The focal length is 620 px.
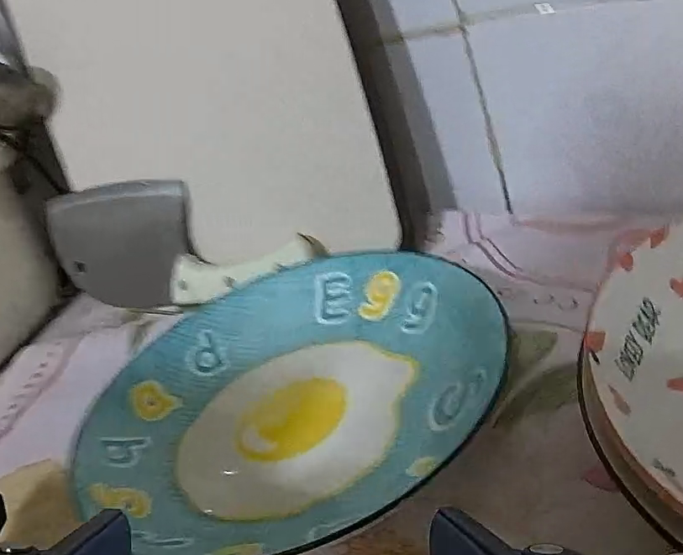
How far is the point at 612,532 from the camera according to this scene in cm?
16.2

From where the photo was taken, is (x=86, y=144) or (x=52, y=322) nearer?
(x=86, y=144)

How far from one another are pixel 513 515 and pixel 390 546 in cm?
4.1

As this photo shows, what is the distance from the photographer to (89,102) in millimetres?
413

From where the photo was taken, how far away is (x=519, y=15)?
31.5 centimetres

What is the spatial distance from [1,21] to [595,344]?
478 mm

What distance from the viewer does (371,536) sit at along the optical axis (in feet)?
0.627

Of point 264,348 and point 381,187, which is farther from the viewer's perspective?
point 381,187

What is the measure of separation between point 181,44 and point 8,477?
0.274m

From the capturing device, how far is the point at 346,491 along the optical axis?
21.1cm

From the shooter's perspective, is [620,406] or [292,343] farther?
[292,343]

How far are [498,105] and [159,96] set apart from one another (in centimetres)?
21.1

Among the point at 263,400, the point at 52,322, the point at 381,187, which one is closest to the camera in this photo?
the point at 263,400

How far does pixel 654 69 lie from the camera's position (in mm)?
296

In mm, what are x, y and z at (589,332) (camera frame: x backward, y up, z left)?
(-190, -15, -80)

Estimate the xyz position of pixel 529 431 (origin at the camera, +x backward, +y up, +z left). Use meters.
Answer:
(-0.212, -0.053, -0.068)

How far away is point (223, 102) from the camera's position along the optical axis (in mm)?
365

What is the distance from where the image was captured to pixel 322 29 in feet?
1.053

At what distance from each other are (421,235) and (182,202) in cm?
15.8

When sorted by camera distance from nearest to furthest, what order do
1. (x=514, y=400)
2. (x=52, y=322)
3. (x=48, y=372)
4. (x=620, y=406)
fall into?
(x=620, y=406) < (x=514, y=400) < (x=48, y=372) < (x=52, y=322)

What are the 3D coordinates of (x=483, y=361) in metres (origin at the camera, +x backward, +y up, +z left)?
(-0.218, -0.029, -0.051)

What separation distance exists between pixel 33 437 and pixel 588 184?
35.5 centimetres

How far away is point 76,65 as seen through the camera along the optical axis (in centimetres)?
40.4
